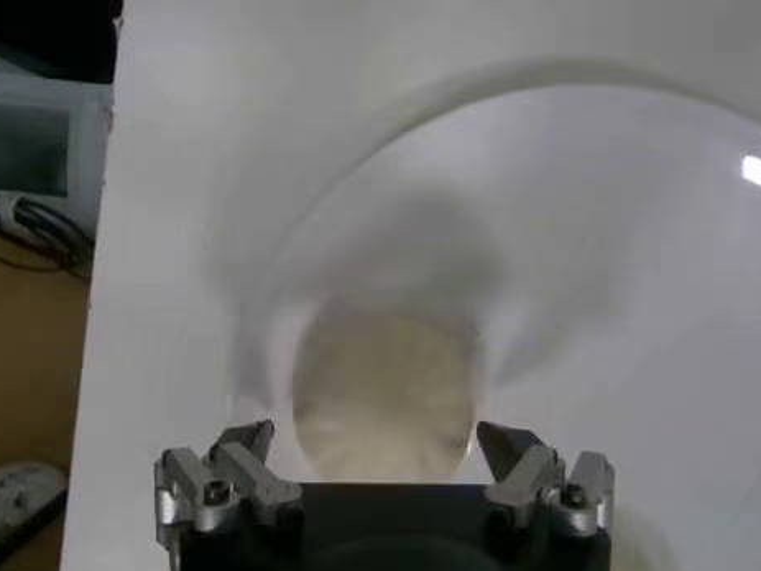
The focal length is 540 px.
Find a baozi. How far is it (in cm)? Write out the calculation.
Pixel: (387, 394)
Endpoints: (295, 398), (470, 398)
Apparent span = 470 − 295 = 175 px
Actual span ≈ 8.3 cm
Depth = focal length × actual span ÷ apparent span = 540 × 8.3 ÷ 175 = 25.6 cm
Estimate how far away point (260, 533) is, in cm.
14.3
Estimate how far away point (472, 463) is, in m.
0.259
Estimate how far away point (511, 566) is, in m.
0.132
